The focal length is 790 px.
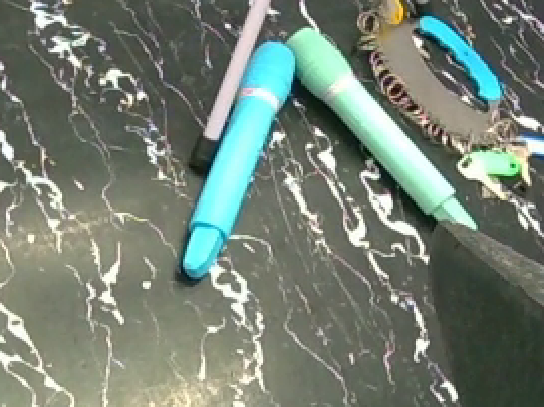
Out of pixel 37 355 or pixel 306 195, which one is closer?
pixel 37 355

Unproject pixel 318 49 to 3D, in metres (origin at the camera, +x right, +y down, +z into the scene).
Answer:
(0.041, -0.141, 0.710)

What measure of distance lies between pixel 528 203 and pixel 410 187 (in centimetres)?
13.7

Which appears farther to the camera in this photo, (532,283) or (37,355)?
(37,355)

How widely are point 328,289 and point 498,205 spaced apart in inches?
8.20

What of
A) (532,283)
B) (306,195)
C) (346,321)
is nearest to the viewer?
(532,283)

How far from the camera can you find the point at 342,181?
0.692 metres

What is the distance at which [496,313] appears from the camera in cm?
12.0

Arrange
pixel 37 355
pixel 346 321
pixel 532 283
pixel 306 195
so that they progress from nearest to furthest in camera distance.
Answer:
pixel 532 283 → pixel 37 355 → pixel 346 321 → pixel 306 195

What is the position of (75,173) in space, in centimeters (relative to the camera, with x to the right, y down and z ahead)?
(-15.4, -2.4, 60.5)

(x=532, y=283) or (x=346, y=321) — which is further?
(x=346, y=321)

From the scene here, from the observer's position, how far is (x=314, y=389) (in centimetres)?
58.2

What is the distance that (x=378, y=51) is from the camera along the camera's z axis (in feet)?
2.566

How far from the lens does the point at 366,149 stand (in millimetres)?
721

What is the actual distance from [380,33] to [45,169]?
37.5cm

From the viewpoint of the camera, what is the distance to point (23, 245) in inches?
22.01

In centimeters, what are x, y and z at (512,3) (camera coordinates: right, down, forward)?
(27.9, -23.5, 92.2)

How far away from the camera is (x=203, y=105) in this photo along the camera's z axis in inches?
26.93

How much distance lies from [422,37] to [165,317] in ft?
1.433

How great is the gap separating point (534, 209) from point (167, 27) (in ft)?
1.253

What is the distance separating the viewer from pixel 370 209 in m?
0.686

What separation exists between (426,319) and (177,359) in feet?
0.690

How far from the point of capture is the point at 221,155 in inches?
24.72
